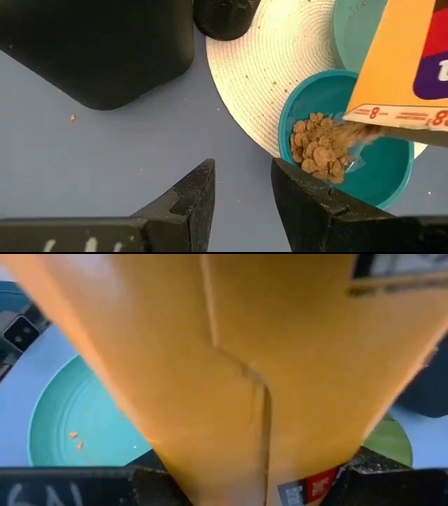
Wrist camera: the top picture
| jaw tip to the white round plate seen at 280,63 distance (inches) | 10 |
